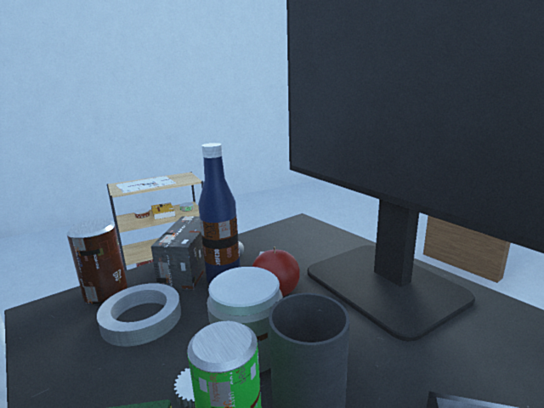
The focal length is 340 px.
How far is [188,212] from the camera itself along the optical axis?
214.4 centimetres

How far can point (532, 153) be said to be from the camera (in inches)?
13.42

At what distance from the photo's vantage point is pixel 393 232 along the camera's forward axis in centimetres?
52.6

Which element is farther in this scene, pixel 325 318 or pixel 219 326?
pixel 325 318

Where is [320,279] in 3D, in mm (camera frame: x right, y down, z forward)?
(80, 124, 565)

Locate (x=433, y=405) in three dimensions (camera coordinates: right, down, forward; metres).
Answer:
(0.154, 0.193, 0.327)

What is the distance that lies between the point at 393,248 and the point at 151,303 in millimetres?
385

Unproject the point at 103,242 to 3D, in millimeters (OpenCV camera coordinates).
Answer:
(-249, 57, 506)

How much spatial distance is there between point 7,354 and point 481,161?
2.052 ft

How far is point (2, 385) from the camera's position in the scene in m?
1.468

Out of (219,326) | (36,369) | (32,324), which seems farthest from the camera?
(32,324)

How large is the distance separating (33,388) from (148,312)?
15.8 centimetres

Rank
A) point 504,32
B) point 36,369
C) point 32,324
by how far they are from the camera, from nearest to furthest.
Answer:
point 504,32, point 36,369, point 32,324

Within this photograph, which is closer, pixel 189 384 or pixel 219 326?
pixel 219 326

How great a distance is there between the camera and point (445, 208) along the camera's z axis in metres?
0.433

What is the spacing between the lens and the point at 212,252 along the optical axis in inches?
21.78

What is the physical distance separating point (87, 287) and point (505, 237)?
0.562 m

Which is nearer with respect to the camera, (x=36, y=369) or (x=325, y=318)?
(x=325, y=318)

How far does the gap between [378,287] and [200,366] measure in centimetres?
36.6

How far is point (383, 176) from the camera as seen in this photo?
50.6 cm

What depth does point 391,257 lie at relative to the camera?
54.0 centimetres

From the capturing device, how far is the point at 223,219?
535 mm

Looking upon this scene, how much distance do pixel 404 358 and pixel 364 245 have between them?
0.991 feet
